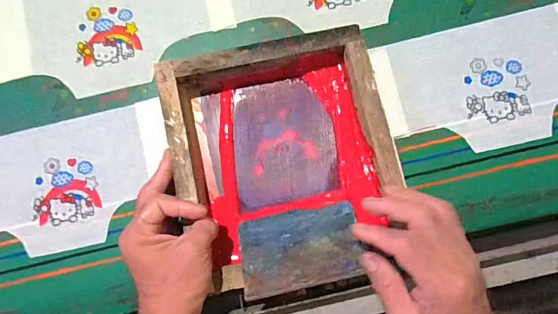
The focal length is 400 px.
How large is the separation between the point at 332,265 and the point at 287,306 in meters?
0.08

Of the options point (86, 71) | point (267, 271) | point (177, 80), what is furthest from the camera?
point (86, 71)

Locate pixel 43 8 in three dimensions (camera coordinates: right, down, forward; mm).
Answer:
(-299, -189, 506)

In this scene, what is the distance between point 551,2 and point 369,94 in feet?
0.90

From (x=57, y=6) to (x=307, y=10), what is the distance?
31.7 centimetres

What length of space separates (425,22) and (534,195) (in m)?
0.24

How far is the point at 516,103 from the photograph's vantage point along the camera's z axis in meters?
0.46

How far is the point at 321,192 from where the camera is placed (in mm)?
459

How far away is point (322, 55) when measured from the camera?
1.477 ft

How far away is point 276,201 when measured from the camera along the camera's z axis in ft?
1.51

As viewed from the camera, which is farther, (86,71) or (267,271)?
(86,71)

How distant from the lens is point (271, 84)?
47.8cm

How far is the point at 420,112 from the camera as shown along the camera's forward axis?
46.6cm

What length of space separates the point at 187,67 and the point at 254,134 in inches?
4.19

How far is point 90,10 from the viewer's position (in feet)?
1.65

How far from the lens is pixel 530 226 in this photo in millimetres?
463

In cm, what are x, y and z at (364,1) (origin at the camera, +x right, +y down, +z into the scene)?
(10.6, -19.2, 49.1)

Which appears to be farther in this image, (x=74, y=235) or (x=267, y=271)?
(x=74, y=235)

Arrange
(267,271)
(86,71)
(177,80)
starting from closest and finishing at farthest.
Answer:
(267,271)
(177,80)
(86,71)

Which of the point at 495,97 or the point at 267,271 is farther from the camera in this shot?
the point at 495,97

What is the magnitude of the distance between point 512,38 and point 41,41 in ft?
1.90

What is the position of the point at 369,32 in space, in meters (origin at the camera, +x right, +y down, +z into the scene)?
(0.110, -0.151, 0.484)

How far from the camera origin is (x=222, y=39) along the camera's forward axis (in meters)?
0.49
